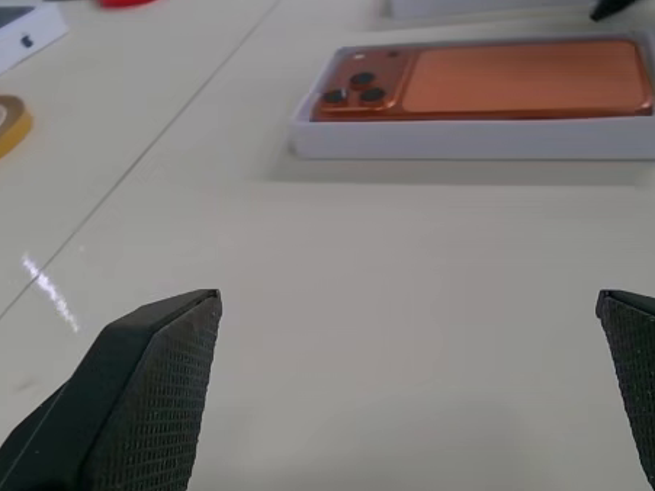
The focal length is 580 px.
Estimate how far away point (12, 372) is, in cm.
21.8
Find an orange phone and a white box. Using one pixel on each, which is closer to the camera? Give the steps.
Orange phone: at (474, 67), depth ≈ 29.1 cm
White box: at (635, 138), depth ≈ 23.9 cm
Comparison: 23.9 < 29.1
Closer to the camera: white box
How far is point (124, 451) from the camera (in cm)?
6.4
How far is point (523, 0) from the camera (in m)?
0.380
